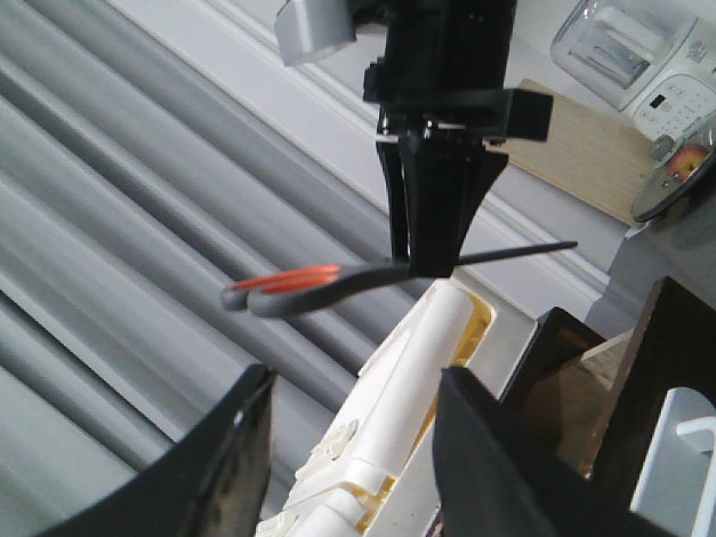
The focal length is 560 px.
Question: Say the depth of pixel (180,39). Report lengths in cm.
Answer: I'd estimate 113.9 centimetres.

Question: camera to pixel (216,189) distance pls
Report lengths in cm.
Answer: Roughly 102.2 centimetres from the viewpoint.

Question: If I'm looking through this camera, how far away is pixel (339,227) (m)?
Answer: 1.052 metres.

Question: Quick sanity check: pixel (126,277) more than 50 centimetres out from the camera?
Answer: Yes

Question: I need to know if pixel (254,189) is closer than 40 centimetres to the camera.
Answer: No

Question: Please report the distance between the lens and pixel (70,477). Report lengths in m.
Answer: I'd say 0.753 metres.

